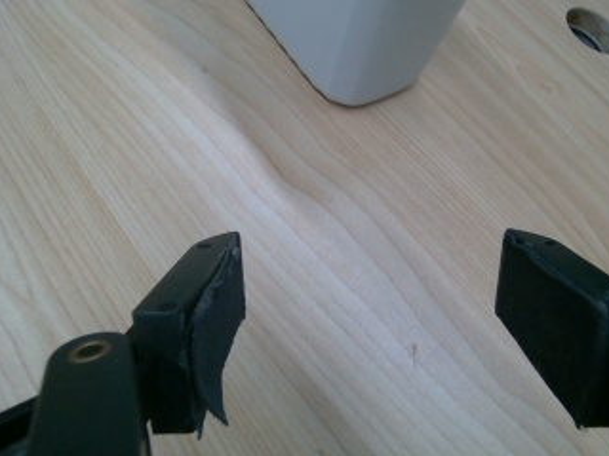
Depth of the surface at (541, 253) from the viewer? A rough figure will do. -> 0.08 m
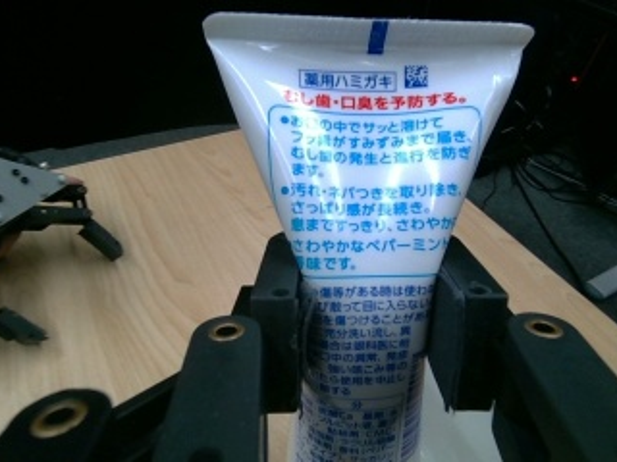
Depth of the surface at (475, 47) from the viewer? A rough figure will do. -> 0.07 m
